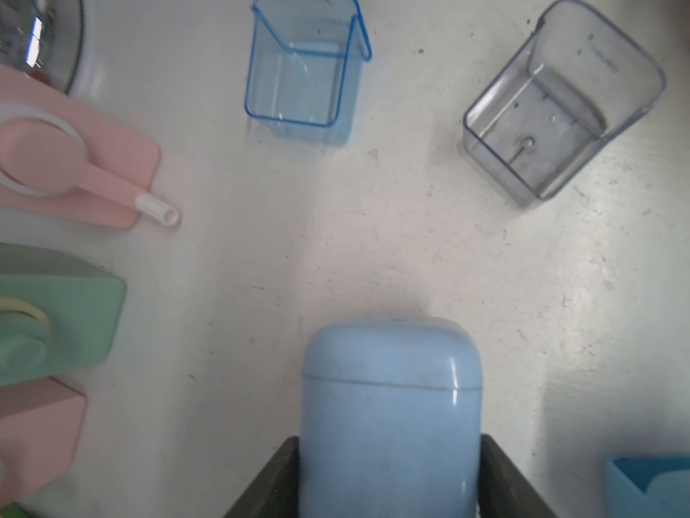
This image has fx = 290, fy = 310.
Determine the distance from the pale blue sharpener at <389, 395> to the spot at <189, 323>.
~6.2 in
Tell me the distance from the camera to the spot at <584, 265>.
Roughly 5.2 in.
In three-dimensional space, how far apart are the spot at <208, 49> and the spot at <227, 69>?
My estimate is 0.8 in.
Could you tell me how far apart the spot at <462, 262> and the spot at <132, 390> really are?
About 8.7 in apart.
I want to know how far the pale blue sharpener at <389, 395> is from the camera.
Around 2.8 in.
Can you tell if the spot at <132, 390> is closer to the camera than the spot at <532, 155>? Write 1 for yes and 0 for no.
0
